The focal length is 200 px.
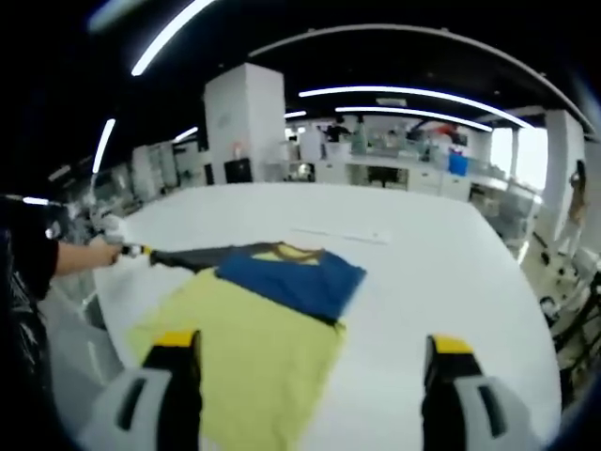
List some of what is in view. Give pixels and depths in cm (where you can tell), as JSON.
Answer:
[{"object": "thin white strip", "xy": [344, 233], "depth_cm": 56.3}, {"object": "dark grey sleeve", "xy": [188, 255], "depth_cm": 49.8}, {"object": "white table", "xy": [441, 282], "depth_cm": 34.3}, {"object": "person", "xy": [574, 202]}]

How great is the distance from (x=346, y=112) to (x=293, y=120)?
5.850ft

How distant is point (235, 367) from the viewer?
222mm

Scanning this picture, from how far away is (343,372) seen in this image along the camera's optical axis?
215 millimetres

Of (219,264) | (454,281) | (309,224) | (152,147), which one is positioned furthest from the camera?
(152,147)

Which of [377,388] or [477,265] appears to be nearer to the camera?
[377,388]

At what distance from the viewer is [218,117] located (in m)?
2.41

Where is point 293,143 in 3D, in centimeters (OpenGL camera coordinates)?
(-21.7, 140.7, -256.2)

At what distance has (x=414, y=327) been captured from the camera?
0.862 feet

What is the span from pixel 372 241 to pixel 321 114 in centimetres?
628.5

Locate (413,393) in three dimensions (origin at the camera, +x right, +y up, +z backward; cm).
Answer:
(13.2, -19.0, -16.8)

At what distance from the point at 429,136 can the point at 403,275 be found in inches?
257.67

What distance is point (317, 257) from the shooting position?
45.5 centimetres

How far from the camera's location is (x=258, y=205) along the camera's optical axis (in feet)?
2.83

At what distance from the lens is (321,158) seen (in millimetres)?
2445

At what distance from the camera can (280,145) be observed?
8.291ft

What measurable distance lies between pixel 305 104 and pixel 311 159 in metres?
4.06

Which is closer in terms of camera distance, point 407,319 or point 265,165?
point 407,319
